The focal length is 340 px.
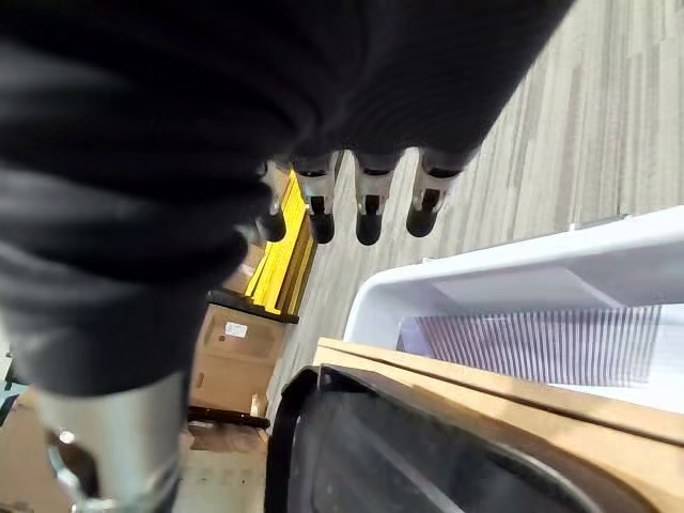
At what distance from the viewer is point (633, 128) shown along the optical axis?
685 mm

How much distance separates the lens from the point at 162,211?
0.199 feet

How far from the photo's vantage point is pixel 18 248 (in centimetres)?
6.9

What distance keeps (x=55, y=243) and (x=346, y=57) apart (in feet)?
0.23

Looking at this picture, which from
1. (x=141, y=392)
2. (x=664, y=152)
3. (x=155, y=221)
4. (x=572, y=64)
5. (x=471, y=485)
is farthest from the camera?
(x=572, y=64)

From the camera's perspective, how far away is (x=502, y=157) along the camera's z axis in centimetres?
97.9

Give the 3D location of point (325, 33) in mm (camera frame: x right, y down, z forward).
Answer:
(0, -43, 60)

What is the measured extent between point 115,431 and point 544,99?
45.45 inches

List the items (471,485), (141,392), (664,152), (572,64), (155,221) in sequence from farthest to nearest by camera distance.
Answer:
(572,64) > (664,152) > (471,485) > (141,392) > (155,221)

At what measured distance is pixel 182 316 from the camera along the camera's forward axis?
8.9cm

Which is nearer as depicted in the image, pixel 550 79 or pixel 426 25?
pixel 426 25

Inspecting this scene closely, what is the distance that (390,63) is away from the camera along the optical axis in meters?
0.07

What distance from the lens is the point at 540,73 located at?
0.94 meters

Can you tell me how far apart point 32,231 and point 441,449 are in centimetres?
18.8

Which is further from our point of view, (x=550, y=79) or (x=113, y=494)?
(x=550, y=79)

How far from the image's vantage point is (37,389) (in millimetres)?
94

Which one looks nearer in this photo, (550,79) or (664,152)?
(664,152)

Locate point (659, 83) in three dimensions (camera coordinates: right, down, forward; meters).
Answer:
(0.670, -0.378, 0.658)

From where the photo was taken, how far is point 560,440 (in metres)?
0.14

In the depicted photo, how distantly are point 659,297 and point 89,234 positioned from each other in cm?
34.1

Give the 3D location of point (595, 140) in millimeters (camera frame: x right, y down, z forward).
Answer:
(602, -294, 748)

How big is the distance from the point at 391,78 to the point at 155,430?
0.13m

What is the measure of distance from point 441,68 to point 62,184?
0.269 feet
